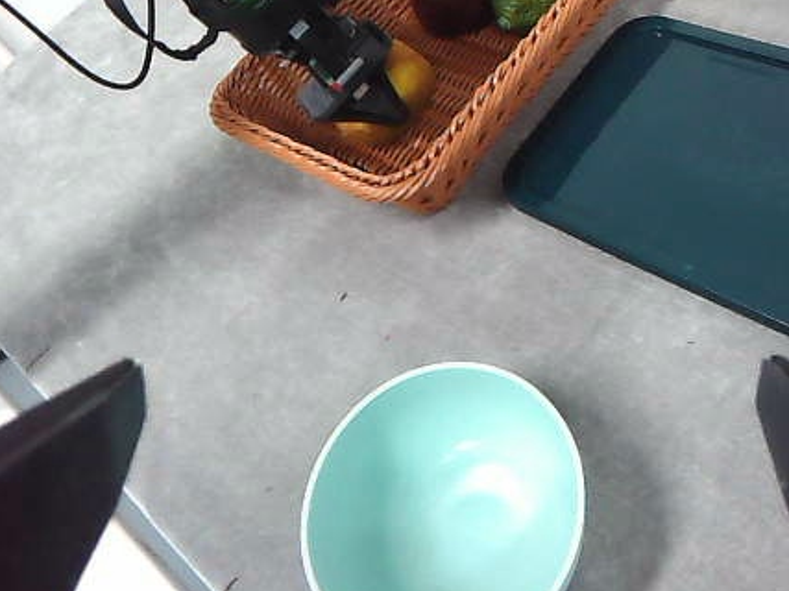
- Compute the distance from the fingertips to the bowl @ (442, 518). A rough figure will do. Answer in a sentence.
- Measured at the fingertips, my distance to the bowl @ (442, 518) is 29 cm.
